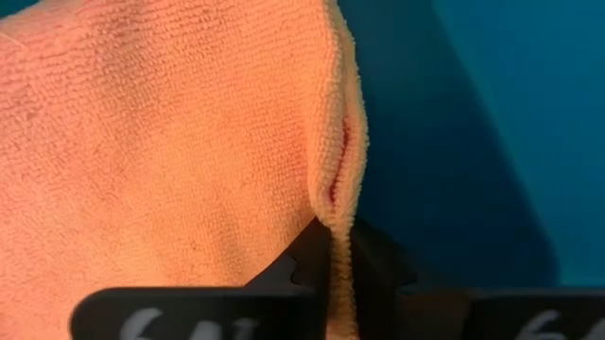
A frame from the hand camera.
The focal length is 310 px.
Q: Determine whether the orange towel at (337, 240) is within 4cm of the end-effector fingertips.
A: yes
